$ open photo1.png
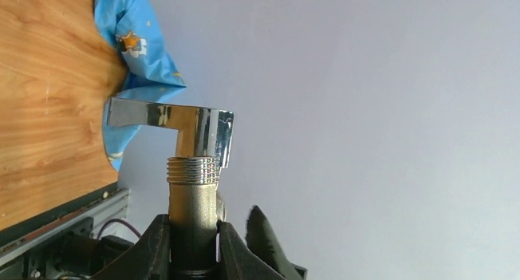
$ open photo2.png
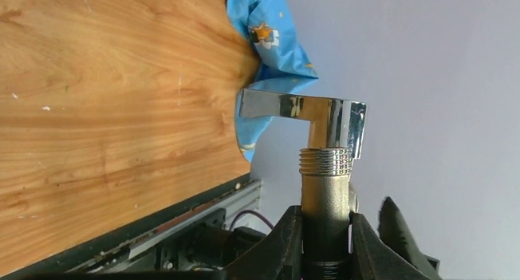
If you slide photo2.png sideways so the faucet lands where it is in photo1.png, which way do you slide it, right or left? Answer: Left
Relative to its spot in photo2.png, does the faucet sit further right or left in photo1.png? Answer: Left
